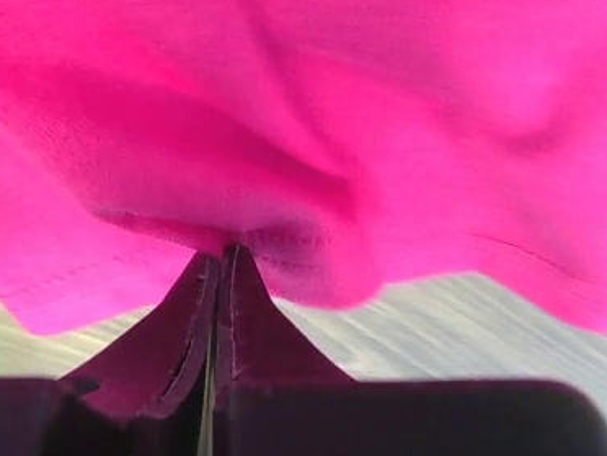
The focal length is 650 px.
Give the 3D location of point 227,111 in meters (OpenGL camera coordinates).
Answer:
(-0.017, 0.026, -0.142)

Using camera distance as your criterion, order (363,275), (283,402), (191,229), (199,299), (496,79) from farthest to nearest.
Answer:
(363,275)
(191,229)
(496,79)
(199,299)
(283,402)

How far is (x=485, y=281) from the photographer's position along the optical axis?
20.2 centimetres

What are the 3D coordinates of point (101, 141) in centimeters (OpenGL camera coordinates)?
(-4.4, 1.9, -13.8)

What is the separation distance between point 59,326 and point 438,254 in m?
0.111

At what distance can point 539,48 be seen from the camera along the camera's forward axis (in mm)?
129

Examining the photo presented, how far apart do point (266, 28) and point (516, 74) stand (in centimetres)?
5.2

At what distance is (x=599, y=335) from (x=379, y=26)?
16.1 centimetres

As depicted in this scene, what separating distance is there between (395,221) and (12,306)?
0.360ft

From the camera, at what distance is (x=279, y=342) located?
0.301ft

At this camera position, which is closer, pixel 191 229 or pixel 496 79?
pixel 496 79

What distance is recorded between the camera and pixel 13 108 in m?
0.129

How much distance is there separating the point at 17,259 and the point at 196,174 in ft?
0.193

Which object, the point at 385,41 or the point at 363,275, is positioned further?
the point at 363,275

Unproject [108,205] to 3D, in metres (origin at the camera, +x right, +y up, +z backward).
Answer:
(-0.047, 0.005, -0.151)

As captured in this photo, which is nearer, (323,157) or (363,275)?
(323,157)

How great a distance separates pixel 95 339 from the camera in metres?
0.211

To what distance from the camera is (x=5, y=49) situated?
0.399 ft

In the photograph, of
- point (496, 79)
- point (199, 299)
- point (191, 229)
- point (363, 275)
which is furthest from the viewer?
point (363, 275)

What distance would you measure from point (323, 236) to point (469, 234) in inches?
1.68

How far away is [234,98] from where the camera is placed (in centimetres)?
13.9

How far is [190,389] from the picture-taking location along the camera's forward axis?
2.89 inches

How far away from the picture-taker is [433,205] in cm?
17.2
